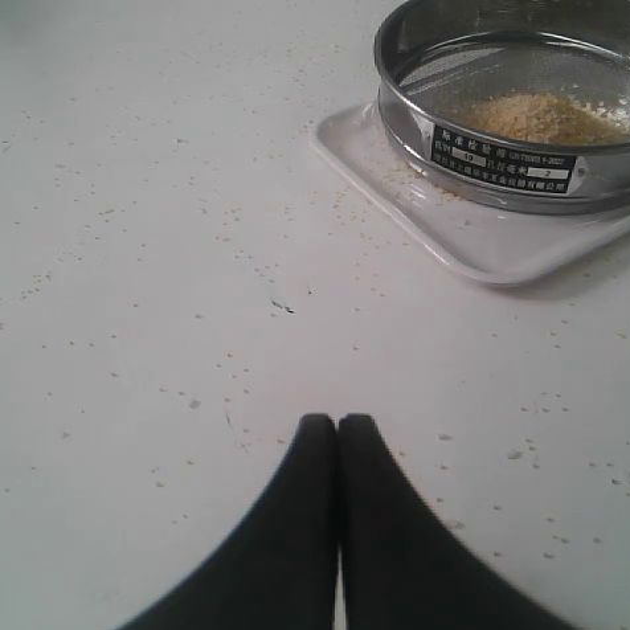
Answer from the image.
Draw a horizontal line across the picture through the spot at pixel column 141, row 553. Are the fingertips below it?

No.

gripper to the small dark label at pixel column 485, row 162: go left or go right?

right

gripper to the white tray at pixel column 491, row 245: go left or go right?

right

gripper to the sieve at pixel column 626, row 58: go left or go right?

right

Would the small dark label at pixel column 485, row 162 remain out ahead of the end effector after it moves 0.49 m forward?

No

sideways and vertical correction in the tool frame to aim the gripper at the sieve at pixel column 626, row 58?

The gripper should go 20.0 cm right and 6.1 cm up.

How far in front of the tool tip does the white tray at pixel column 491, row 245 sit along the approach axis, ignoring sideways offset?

It's 23.0 cm.

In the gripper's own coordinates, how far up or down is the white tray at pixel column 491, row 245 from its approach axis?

Go 2.8 cm down.

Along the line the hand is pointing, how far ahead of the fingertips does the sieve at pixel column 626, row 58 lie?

36.6 cm in the pointing direction.

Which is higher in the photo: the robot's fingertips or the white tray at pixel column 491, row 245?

The white tray at pixel column 491, row 245 is higher in the photo.

